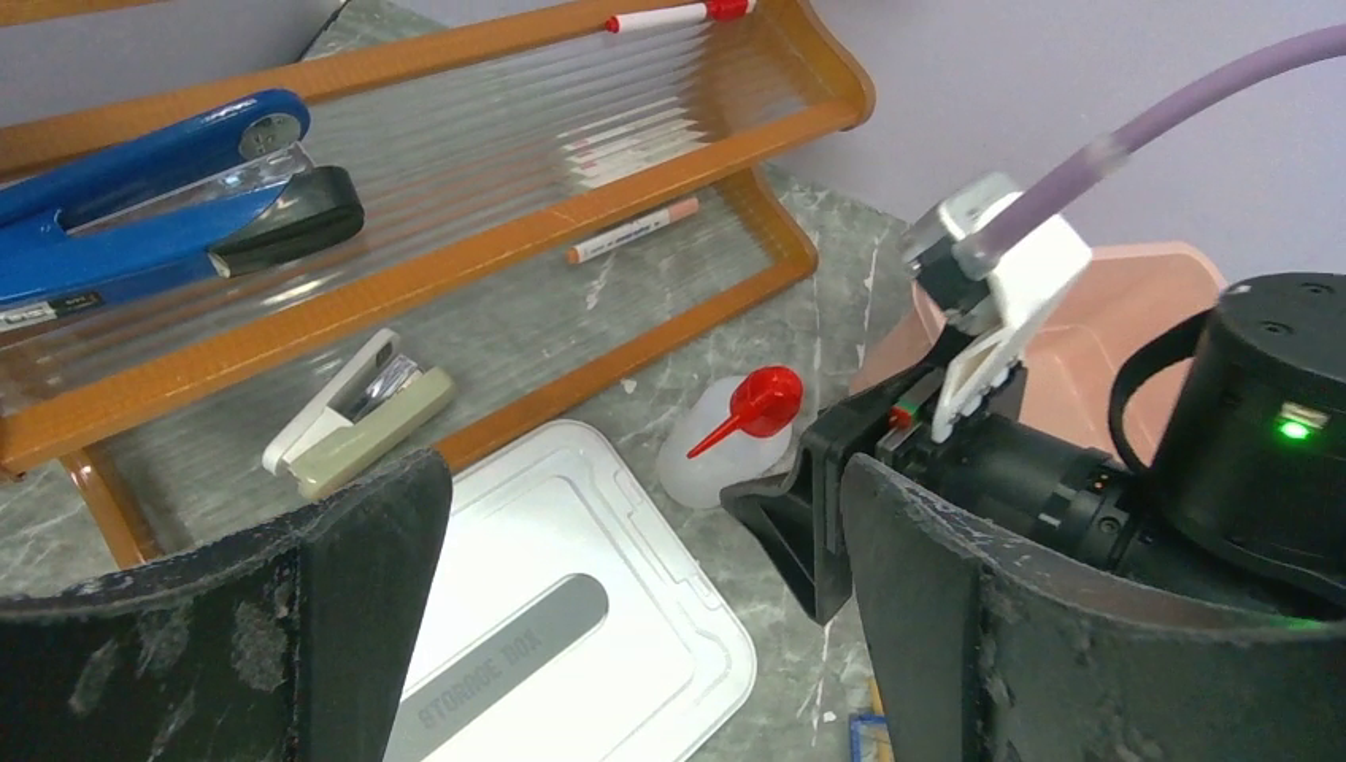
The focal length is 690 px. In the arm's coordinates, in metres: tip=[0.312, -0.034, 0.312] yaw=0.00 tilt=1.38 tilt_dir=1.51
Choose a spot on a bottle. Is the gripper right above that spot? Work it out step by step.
Bottle: pixel (726, 443)
Going straight down, the gripper lands at: (507, 638)
Offset right in the image ≈ 0.100 m
Offset up in the image ≈ 0.098 m
Image right, in the arm's axes = (cos(yaw), sin(yaw)) = (cos(0.00), sin(0.00)) = (1.000, 0.000)
Image up, in the arm's axes = (-sin(yaw), cos(yaw)) = (0.000, 1.000)
Move = offset right × image right + offset up × image up = 0.100 × (1.000, 0.000) + 0.098 × (0.000, 1.000) = (0.100, 0.098) m
Target = tip + move = (0.312, -0.034) + (0.100, 0.098) = (0.412, 0.064) m
Distance to move = √(0.100² + 0.098²) = 0.140 m
Lined up (within 0.02 m)? 0.140 ≥ 0.02, so no
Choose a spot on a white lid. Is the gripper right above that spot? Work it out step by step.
White lid: pixel (586, 658)
Going straight down, the gripper lands at: (507, 638)
Offset right in the image ≈ 0.046 m
Offset up in the image ≈ -0.008 m
Image right, in the arm's axes = (cos(yaw), sin(yaw)) = (cos(0.00), sin(0.00)) = (1.000, 0.000)
Image up, in the arm's axes = (-sin(yaw), cos(yaw)) = (0.000, 1.000)
Move = offset right × image right + offset up × image up = 0.046 × (1.000, 0.000) + (-0.008) × (0.000, 1.000) = (0.046, -0.008) m
Target = tip + move = (0.312, -0.034) + (0.046, -0.008) = (0.358, -0.042) m
Distance to move = √(0.046² + (-0.008)²) = 0.047 m
Lined up (within 0.02 m)? 0.047 ≥ 0.02, so no
